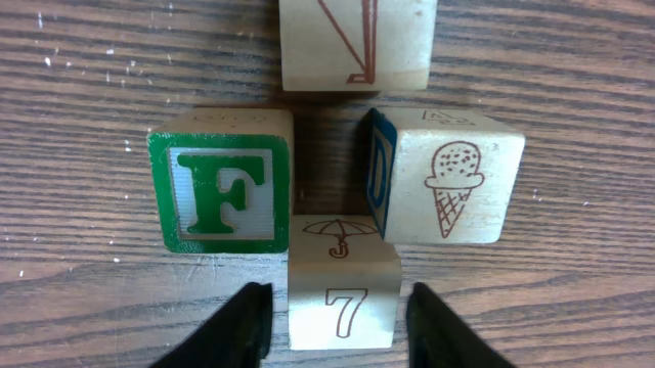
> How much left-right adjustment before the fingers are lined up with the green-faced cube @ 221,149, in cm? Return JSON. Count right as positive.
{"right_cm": -2.2}
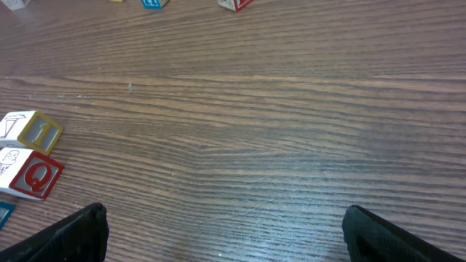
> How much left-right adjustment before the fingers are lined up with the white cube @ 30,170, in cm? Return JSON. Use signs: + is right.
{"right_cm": -14.5}
